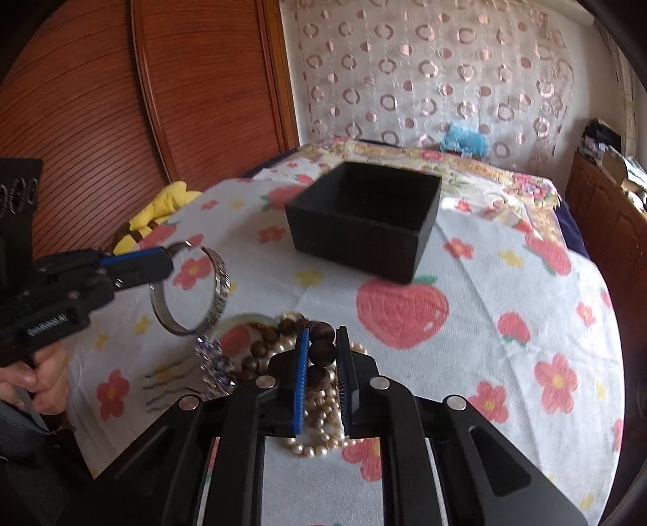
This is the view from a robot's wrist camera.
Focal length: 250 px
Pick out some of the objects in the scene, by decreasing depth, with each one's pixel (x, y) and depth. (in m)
blue plastic bag: [458, 138], 1.499 m
yellow plush toy: [176, 195], 0.572 m
black open box: [379, 220], 0.276 m
pearl necklace: [322, 413], 0.134 m

